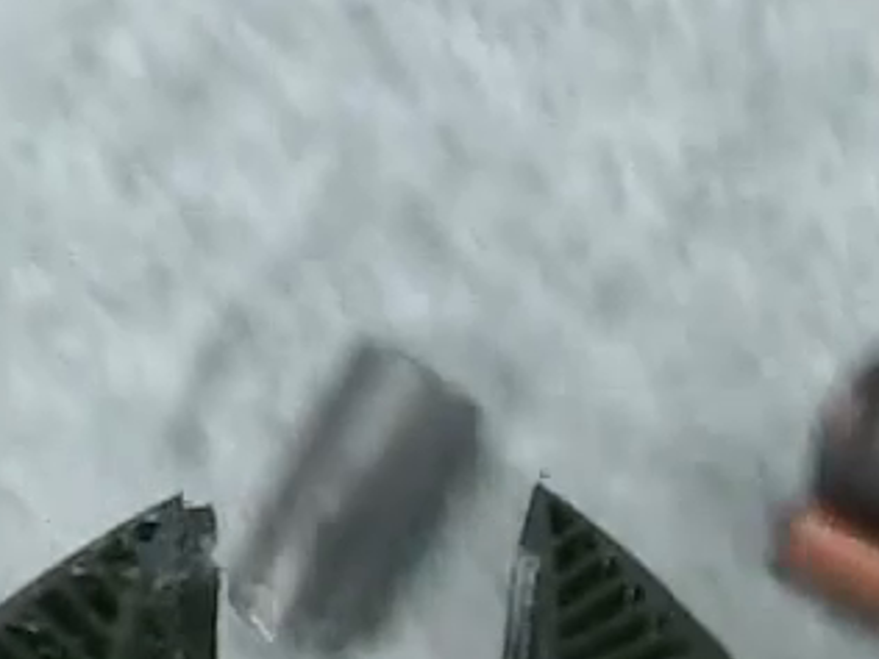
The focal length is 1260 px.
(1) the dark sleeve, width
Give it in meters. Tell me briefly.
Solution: Best guess: 0.02 m.
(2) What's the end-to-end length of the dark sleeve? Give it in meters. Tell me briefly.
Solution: 0.04 m, roughly.
